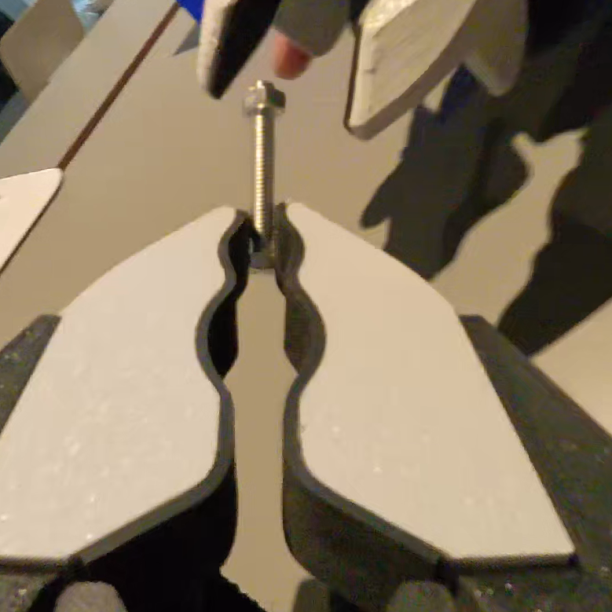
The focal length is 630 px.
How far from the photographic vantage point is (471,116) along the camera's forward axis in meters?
0.241

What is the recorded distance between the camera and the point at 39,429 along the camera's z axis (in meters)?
0.076

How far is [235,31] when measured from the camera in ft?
0.498

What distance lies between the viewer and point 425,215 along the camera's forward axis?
225mm

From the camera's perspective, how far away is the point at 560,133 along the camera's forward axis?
21.4 centimetres

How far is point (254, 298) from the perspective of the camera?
248 mm

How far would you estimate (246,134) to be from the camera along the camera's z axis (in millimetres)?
327

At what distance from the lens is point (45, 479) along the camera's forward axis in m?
0.071
